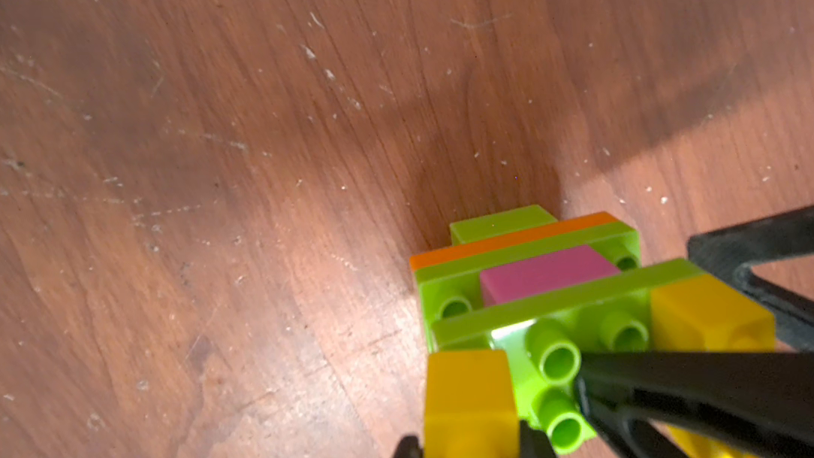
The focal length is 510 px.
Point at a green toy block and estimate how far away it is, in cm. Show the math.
Location: (468, 231)
Edge pixels: (451, 234), (549, 213)
Apparent size = √((549 − 451)² + (234 − 213)²) = 100 px
True size ≈ 3.4 cm
Distance = focal length × true size / apparent size = 510 × 3.4 / 100 = 17.3 cm
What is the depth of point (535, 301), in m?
0.115
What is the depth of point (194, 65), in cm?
14.5
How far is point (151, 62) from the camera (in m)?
0.143
